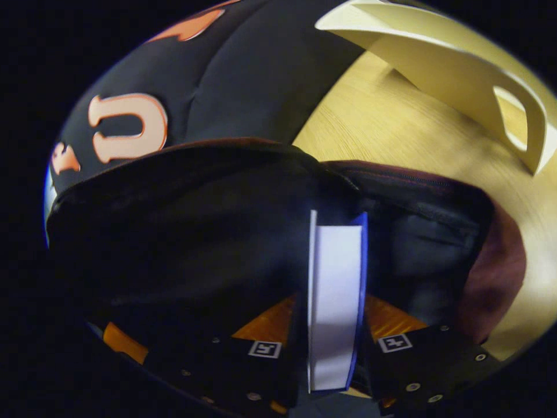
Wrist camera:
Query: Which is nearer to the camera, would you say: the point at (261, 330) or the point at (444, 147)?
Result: The point at (261, 330).
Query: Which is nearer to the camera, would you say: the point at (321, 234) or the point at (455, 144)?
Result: The point at (321, 234).
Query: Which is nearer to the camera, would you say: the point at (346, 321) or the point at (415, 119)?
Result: The point at (346, 321).
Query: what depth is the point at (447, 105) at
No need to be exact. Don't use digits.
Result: Twelve centimetres.
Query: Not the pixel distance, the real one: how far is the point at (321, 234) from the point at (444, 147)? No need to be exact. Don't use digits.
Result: Nineteen centimetres.
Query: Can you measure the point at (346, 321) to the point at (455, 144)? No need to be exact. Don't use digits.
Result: Twenty-three centimetres.
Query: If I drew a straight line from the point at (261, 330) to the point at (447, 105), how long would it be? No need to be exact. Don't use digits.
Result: Thirty-one centimetres.
